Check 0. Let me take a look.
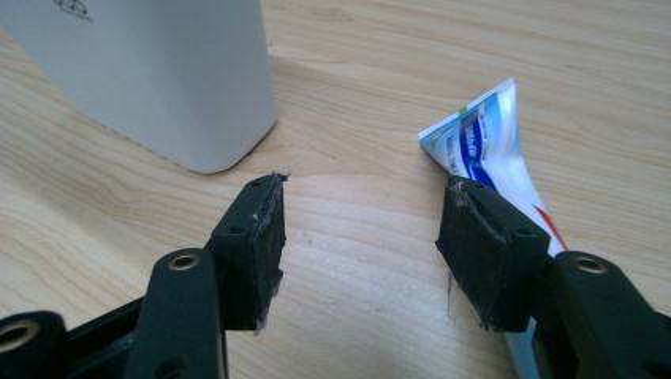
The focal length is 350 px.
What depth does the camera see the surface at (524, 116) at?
Around 8.9 inches.

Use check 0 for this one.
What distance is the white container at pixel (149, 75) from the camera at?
Around 5.6 inches.

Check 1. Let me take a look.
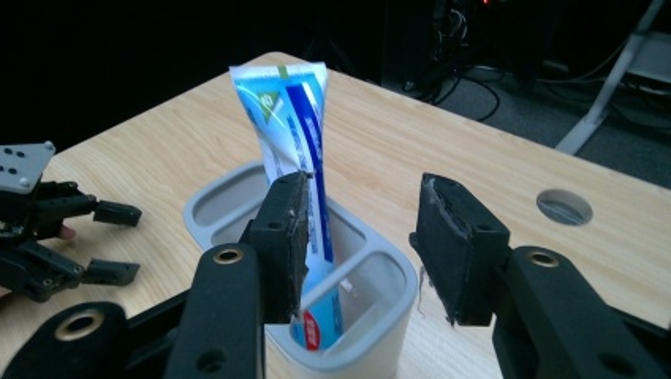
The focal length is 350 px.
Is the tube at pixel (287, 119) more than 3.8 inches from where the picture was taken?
Yep.

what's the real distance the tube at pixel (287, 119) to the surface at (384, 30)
Around 52.8 inches.

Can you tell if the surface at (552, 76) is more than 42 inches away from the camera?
Yep.

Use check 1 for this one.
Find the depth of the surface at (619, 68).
Around 48.6 inches.

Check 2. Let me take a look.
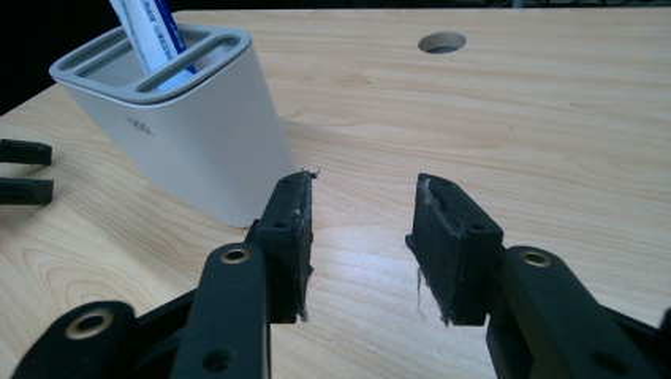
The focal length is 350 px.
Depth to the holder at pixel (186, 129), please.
Around 7.0 inches.

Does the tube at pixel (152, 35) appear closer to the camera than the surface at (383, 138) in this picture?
Yep.

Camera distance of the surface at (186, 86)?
Around 6.5 inches.

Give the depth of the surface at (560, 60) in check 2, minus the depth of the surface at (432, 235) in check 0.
5.2 inches.

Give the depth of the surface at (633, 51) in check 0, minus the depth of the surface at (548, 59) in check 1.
-60.6 inches.

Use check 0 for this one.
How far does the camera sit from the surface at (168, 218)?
Around 7.2 inches.

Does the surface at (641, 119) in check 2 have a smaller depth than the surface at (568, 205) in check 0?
Nope.

